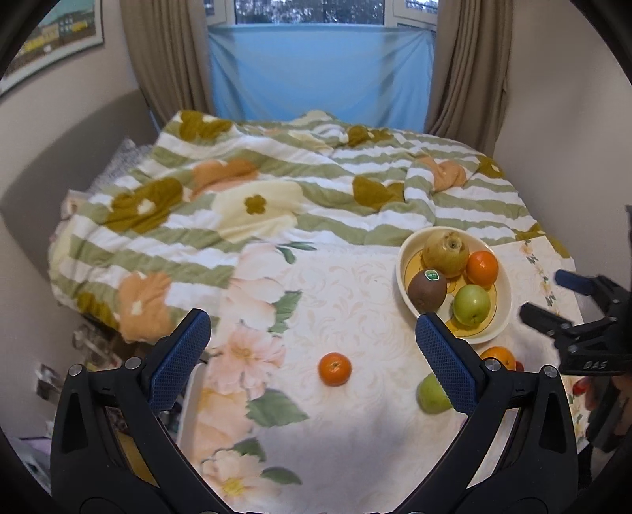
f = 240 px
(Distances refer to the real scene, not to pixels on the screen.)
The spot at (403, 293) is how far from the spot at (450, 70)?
53.5 in
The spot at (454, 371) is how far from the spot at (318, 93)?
59.1 in
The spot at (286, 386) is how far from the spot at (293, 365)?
1.1 in
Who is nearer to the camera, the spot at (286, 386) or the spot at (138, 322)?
the spot at (286, 386)
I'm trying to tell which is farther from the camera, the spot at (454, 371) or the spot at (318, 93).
the spot at (318, 93)
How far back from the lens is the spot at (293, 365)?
10.3 in
